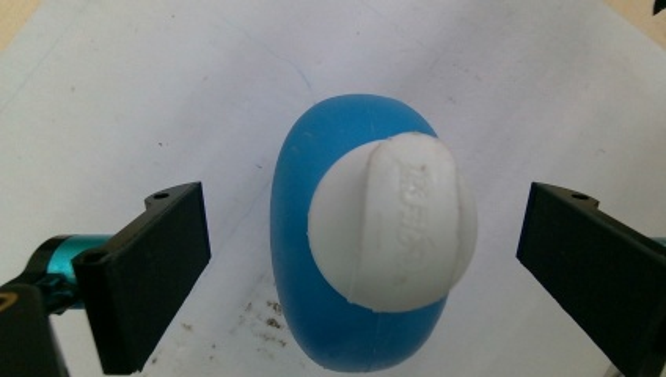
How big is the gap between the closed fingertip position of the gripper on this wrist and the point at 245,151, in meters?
0.16

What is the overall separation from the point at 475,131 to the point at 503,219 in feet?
0.23

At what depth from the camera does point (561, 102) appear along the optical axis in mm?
271

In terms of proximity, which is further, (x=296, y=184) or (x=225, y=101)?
(x=225, y=101)

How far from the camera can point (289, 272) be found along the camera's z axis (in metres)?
0.09

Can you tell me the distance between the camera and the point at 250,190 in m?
0.25

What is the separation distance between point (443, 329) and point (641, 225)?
0.603 ft

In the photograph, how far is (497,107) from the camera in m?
0.27

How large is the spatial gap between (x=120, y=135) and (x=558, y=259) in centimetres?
26.5

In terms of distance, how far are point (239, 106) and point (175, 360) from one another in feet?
0.61

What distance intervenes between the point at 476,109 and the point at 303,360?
23.0 centimetres

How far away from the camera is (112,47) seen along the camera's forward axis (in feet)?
0.79

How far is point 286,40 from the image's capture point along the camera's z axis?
254 millimetres

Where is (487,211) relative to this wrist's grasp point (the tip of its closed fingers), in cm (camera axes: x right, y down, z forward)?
(11.0, 1.0, 14.9)

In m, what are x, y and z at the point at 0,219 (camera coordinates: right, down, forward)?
(-0.228, 0.021, 0.232)

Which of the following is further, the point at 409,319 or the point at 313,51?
the point at 313,51

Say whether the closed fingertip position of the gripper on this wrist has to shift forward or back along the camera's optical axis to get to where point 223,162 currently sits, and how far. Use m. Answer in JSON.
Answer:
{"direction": "forward", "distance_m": 0.133}

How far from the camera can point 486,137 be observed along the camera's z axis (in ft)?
0.87

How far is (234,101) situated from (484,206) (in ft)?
0.67

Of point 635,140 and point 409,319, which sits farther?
point 635,140

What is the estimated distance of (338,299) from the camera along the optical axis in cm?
8.0

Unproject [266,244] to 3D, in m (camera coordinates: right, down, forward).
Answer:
(-0.049, 0.040, 0.247)

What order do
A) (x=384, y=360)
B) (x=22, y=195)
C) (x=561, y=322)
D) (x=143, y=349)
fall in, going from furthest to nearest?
1. (x=561, y=322)
2. (x=22, y=195)
3. (x=384, y=360)
4. (x=143, y=349)

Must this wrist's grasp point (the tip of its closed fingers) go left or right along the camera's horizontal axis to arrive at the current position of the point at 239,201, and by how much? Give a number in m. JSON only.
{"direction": "left", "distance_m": 0.077}

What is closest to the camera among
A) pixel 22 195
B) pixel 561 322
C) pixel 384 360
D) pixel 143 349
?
pixel 143 349

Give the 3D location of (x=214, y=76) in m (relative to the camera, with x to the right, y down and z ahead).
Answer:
(-0.087, -0.082, 0.248)

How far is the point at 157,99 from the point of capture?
0.799 feet
